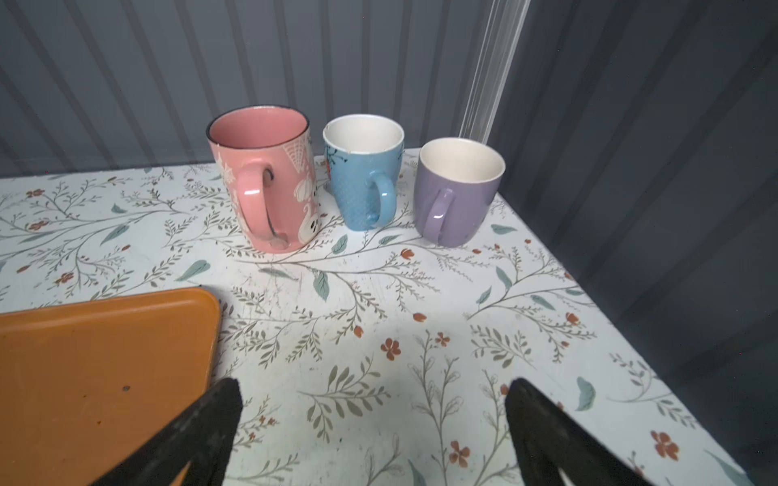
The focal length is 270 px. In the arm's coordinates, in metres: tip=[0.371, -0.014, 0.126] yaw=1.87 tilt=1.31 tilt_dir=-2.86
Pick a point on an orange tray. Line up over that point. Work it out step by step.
Orange tray: at (106, 365)
Where the gripper would land: (361, 470)
Error right in the image ≈ -0.195 m
Error up in the image ≈ 0.058 m
Image right, in the arm's axes = (cos(yaw), sin(yaw)) = (cos(1.87), sin(1.87)) = (-0.295, 0.956)
Image up, in the arm's axes = (-sin(yaw), cos(yaw)) = (-0.956, -0.295)
Move = error right * image right + error up * image up = -0.195 * (-0.295, 0.956) + 0.058 * (-0.956, -0.295) = (0.002, -0.204) m
Goal = tip + move = (0.371, -0.014) + (0.002, -0.204) = (0.373, -0.218) m
Length of the move = sqrt(0.002^2 + (-0.204)^2) = 0.204 m
Lined up to begin with (within 0.02 m)? 0.204 >= 0.02, so no
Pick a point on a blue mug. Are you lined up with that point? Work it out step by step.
Blue mug: at (363, 139)
Where the gripper would land: (361, 470)
Error right in the image ≈ -0.007 m
Error up in the image ≈ 0.268 m
Image right, in the arm's axes = (cos(yaw), sin(yaw)) = (cos(1.87), sin(1.87)) = (-0.295, 0.956)
Image up, in the arm's axes = (-sin(yaw), cos(yaw)) = (-0.956, -0.295)
Move = error right * image right + error up * image up = -0.007 * (-0.295, 0.956) + 0.268 * (-0.956, -0.295) = (-0.254, -0.086) m
Goal = tip + move = (0.371, -0.014) + (-0.254, -0.086) = (0.117, -0.100) m
Length of the move = sqrt((-0.254)^2 + (-0.086)^2) = 0.268 m
Lined up (within 0.02 m)? 0.268 >= 0.02, so no
